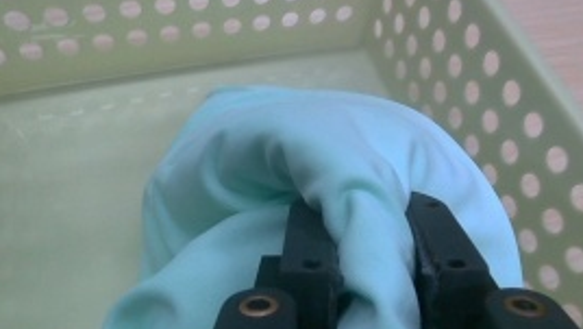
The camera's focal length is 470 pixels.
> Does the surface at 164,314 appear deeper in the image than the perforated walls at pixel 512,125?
No
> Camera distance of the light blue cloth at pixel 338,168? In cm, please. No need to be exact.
The depth is 9 cm.
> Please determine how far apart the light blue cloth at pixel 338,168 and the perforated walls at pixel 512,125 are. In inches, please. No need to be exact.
It's about 4 in.
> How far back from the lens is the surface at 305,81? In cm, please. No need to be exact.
Approximately 25 cm.
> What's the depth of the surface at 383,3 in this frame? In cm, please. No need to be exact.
Estimated at 24 cm.
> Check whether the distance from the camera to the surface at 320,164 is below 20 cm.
Yes
